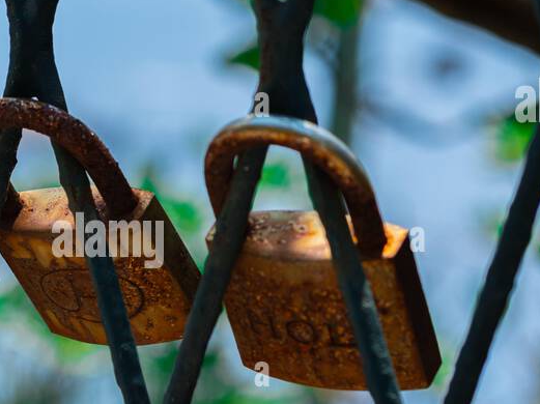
<question>How much is the distance from the padlock shackle at (313, 153) to the rusty padlock at (306, 273), in cm?</question>
<answer>About 3.2 centimetres</answer>
<question>What's the camera's distance to the padlock shackle at (313, 153), in cm?</question>
<answer>About 38.5 centimetres</answer>
<question>How far away does the rusty padlock at (306, 273) sit from the point where this was shot, in cm?</question>
<answer>About 40.7 centimetres</answer>
